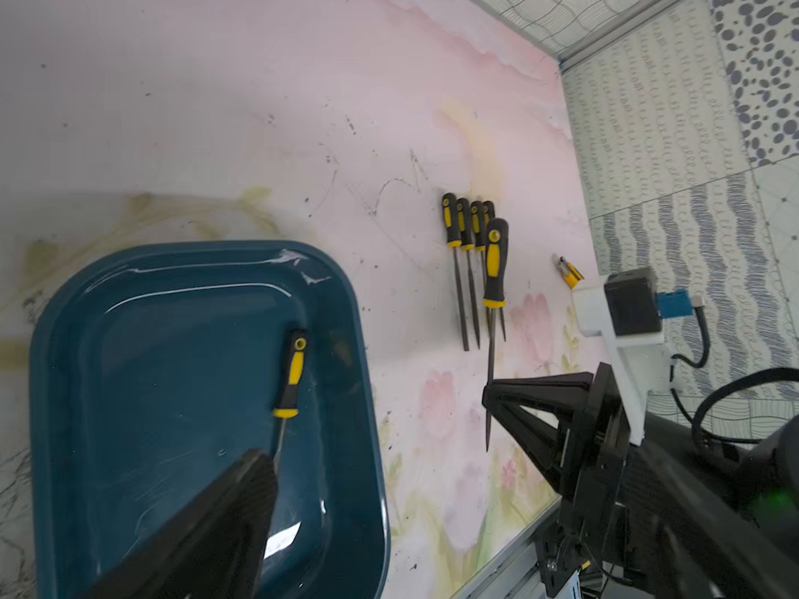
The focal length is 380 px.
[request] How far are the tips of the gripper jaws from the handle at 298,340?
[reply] around 23.5 cm
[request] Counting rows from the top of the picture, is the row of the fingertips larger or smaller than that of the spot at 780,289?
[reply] larger
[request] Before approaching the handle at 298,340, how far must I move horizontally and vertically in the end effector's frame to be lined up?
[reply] left 12.1 cm, down 10.1 cm
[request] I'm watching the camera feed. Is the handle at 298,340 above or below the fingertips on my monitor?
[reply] above
